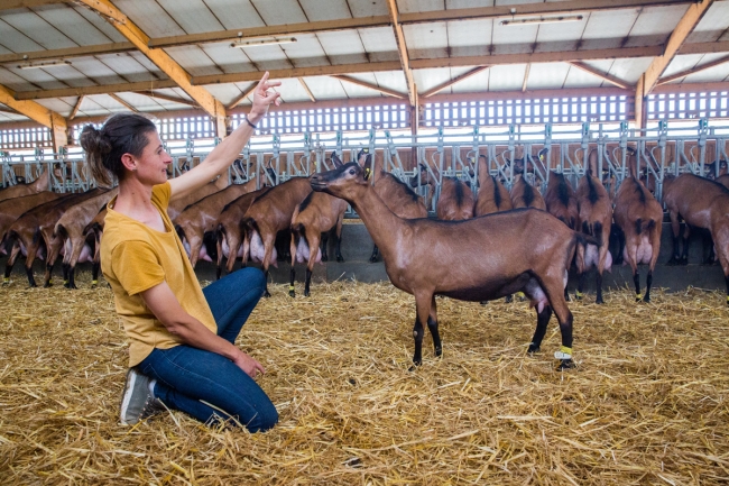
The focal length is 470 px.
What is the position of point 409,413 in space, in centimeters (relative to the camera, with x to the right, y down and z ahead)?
(26, 96, 264)

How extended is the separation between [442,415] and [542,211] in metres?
1.90

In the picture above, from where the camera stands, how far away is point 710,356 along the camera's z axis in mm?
3627

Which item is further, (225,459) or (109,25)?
(109,25)

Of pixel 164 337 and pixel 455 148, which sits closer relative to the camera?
pixel 164 337

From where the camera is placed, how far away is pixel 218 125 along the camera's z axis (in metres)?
17.2

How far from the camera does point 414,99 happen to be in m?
15.5

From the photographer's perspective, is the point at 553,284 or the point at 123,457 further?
the point at 553,284

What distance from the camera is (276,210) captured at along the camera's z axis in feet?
22.7

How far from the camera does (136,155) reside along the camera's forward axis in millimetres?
2277

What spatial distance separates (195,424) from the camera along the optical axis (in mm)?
2422

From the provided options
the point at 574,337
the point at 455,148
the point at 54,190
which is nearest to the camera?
the point at 574,337

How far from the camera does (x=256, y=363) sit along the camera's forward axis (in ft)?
8.10

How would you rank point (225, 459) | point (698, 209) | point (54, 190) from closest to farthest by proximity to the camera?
point (225, 459), point (698, 209), point (54, 190)

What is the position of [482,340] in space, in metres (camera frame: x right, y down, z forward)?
(1.03, 0.85, 4.10)

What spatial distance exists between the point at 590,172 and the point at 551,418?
18.0ft

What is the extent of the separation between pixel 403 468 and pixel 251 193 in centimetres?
601

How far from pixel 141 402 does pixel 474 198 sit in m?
6.27

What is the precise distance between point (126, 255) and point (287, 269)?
5364 millimetres

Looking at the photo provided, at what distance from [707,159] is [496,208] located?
10.9 m

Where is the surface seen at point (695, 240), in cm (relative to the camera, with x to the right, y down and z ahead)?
(474, -3, 671)

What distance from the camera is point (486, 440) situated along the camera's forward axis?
2330 millimetres

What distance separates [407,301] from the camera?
5828 millimetres
